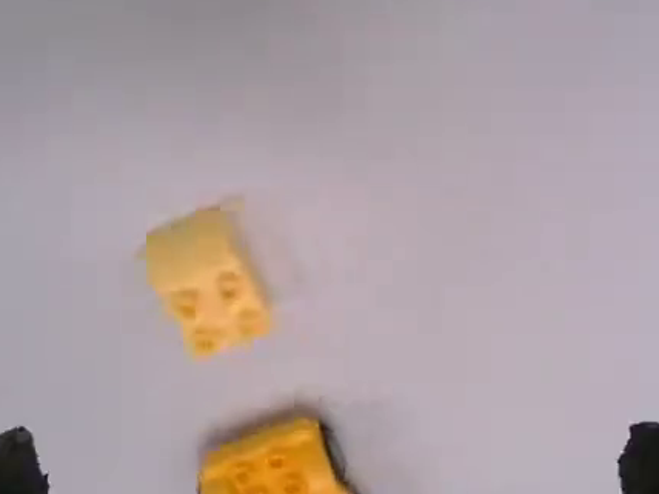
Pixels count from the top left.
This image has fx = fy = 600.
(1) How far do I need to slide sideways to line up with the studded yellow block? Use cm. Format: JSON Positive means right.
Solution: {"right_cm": -4.3}
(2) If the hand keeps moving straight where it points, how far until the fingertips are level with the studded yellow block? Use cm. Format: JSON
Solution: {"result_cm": 10.9}
